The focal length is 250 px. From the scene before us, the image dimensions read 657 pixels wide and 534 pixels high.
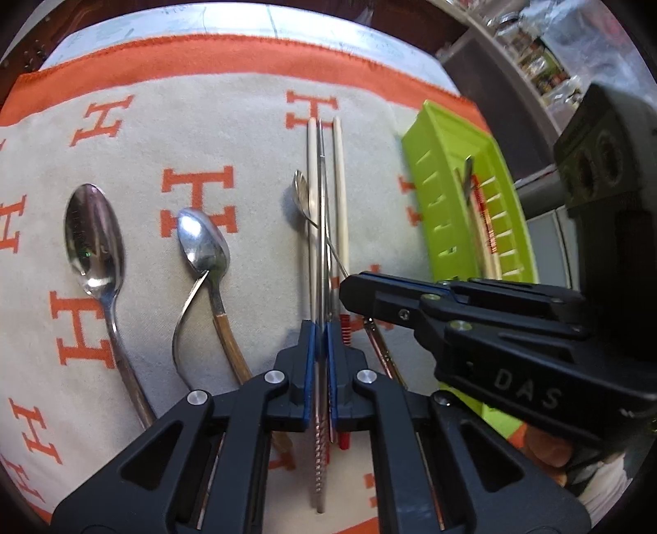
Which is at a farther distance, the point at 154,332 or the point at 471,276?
the point at 471,276

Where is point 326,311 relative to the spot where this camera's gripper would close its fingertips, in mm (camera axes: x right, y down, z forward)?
(2, -6, 7)

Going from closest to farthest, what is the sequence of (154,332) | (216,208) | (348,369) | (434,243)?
(348,369), (154,332), (216,208), (434,243)

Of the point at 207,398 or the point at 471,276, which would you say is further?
the point at 471,276

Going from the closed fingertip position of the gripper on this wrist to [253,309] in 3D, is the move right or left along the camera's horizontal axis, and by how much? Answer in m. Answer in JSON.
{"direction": "left", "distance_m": 0.036}

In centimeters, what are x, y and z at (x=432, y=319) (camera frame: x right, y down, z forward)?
(3.8, 2.1, 7.9)

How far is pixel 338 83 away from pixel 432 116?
0.093 m

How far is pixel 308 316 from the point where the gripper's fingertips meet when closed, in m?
0.012

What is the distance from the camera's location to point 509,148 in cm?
50.7

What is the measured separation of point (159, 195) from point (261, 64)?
5.79 inches

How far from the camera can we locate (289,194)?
15.1 cm

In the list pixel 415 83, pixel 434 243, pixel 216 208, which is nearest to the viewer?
pixel 216 208

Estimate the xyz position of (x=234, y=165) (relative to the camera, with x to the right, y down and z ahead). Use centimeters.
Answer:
(-5.4, -5.7, 14.2)

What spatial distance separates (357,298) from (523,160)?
688 millimetres

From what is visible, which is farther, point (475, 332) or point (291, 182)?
point (291, 182)

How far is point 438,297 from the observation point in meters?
0.090

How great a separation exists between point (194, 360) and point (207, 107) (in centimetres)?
16.4

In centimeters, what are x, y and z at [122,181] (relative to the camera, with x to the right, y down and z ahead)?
(-12.1, -4.7, 11.3)

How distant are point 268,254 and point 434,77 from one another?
390 mm

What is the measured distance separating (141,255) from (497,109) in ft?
2.756

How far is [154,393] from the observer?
3.82 inches

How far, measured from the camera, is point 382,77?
0.745ft

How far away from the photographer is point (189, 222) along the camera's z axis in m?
0.118

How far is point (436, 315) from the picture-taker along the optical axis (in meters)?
0.079

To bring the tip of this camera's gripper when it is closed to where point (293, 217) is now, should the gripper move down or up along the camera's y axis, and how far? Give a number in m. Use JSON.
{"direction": "up", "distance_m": 0.059}

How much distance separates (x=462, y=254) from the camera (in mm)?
149

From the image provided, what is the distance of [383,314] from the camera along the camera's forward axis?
10.5 centimetres
